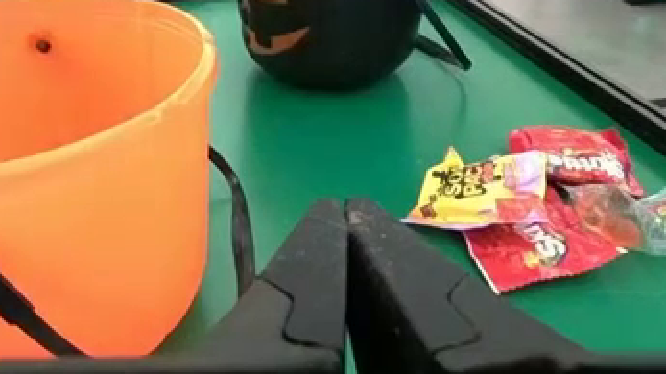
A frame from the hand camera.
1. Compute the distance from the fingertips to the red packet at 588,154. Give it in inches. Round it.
14
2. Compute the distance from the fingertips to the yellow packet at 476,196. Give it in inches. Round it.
10
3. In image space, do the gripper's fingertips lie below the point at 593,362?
no
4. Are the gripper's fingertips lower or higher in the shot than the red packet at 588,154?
lower
